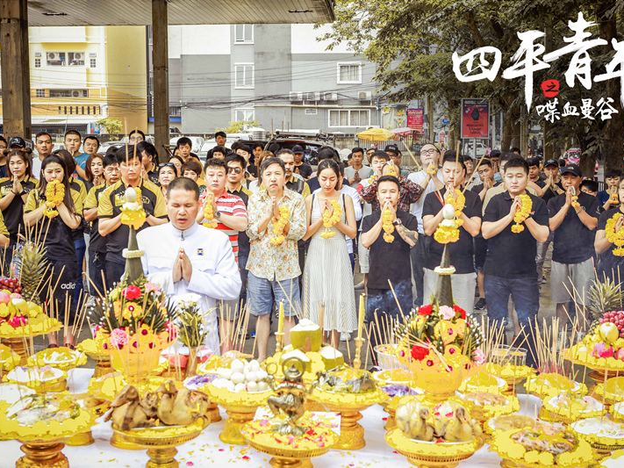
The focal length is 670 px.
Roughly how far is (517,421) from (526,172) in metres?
2.28

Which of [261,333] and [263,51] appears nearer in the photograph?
[261,333]

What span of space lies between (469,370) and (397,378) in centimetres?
40

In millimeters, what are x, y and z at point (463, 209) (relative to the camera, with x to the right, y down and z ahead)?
(992, -161, 4402)

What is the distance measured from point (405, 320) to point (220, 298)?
1017mm

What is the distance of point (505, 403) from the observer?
98.5 inches

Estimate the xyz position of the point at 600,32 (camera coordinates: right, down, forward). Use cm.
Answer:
(319, -222, 743)

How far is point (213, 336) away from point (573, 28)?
5714 millimetres

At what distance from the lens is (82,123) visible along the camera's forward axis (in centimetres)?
2821

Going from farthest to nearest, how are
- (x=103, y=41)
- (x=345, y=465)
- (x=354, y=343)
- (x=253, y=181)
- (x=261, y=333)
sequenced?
1. (x=103, y=41)
2. (x=253, y=181)
3. (x=354, y=343)
4. (x=261, y=333)
5. (x=345, y=465)

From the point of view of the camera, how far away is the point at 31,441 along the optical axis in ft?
6.82

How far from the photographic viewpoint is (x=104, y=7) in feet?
28.2

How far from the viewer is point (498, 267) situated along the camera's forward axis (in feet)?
13.8

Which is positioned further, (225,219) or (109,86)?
(109,86)

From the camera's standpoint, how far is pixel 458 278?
171 inches

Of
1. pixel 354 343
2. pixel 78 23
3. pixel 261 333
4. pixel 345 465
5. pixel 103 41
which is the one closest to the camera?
pixel 345 465

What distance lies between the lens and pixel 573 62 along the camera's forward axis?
283 inches

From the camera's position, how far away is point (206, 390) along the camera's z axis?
2412 mm

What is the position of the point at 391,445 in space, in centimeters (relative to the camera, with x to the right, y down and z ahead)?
(25, 65, 208)

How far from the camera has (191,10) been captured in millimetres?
8634

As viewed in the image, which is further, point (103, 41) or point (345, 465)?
point (103, 41)

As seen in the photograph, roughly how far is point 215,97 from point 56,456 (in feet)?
104

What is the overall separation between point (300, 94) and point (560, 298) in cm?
2463
